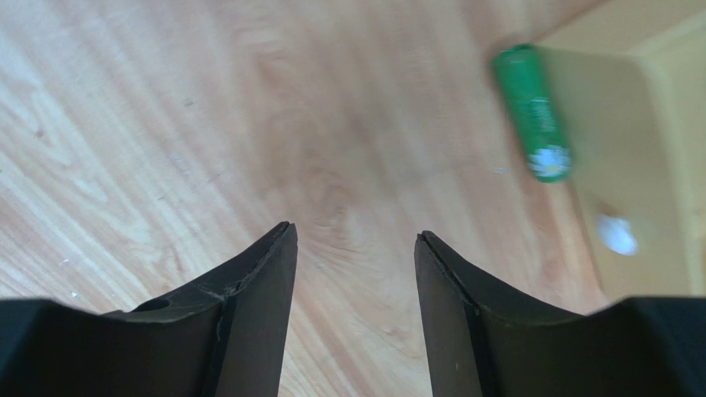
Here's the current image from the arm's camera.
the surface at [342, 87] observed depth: 16.8 centimeters
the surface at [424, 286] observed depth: 12.5 centimeters
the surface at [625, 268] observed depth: 20.2 centimeters
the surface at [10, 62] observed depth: 14.3 centimeters
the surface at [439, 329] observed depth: 10.4 centimeters
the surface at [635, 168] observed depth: 14.6 centimeters
